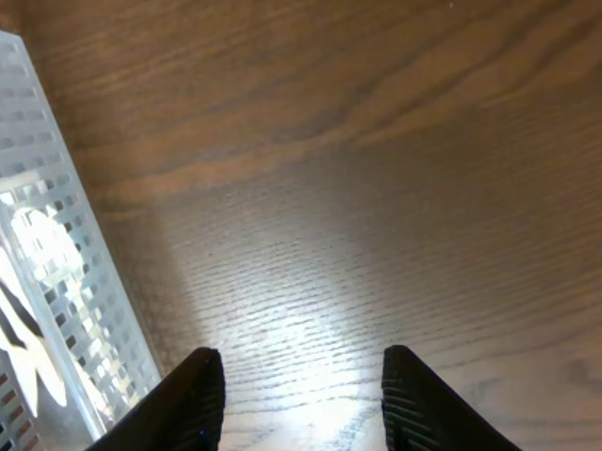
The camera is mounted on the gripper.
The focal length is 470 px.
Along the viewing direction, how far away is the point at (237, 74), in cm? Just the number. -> 28
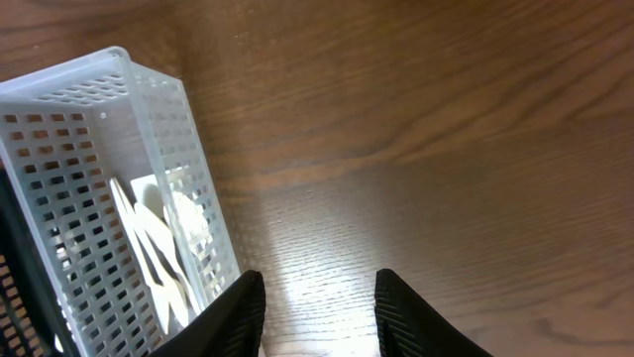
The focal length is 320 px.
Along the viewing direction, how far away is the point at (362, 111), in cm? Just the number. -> 29
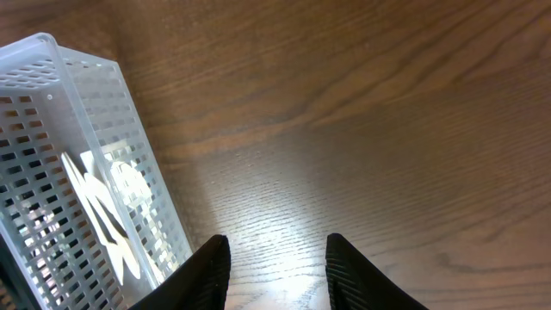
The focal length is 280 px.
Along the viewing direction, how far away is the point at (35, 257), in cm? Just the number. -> 26
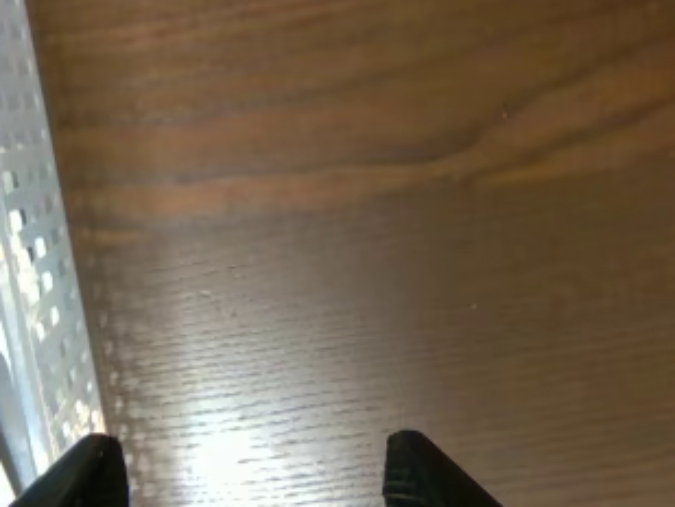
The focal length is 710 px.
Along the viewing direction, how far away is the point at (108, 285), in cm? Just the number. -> 30
